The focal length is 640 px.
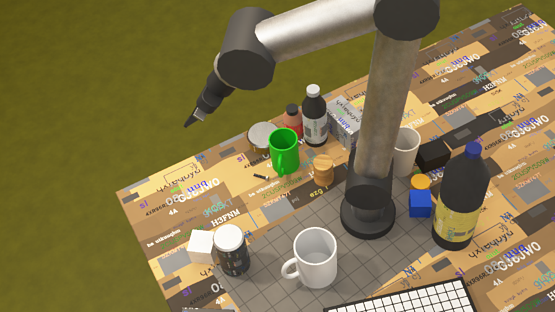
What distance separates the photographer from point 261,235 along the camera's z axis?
57.71 inches

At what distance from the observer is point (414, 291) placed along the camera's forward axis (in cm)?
133.3

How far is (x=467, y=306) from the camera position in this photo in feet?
4.277

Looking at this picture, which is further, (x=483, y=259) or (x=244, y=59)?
(x=483, y=259)

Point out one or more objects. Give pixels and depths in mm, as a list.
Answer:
- box (432, 155): 1499 mm
- bottle (293, 120): 1566 mm

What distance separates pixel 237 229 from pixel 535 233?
653 millimetres

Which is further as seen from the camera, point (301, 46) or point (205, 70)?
point (205, 70)

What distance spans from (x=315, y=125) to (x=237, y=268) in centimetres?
39.5

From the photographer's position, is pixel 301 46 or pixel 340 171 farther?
pixel 340 171

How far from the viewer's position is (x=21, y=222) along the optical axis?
2493mm

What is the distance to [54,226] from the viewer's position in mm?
2469

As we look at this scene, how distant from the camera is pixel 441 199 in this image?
1296mm

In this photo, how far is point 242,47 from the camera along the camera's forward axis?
1.015 meters

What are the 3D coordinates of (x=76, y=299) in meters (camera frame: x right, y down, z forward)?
(-0.710, 0.508, 2.273)

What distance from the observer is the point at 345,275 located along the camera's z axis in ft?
4.551

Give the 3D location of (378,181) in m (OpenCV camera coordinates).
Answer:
(0.201, 0.051, 1.285)

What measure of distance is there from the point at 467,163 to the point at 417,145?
0.251m

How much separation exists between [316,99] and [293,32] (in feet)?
1.617
